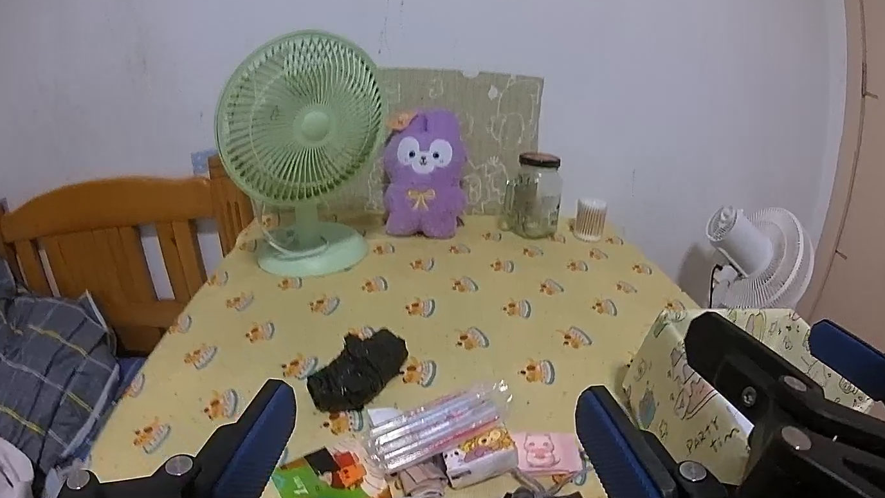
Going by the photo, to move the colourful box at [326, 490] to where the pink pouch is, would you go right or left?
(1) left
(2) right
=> (2)
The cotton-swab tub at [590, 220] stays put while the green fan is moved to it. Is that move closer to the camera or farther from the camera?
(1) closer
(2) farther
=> (2)
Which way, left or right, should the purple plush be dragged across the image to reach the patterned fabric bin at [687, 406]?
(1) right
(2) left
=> (1)
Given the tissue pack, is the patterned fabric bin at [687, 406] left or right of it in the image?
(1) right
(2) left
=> (1)
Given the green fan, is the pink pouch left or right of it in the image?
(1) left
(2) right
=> (2)
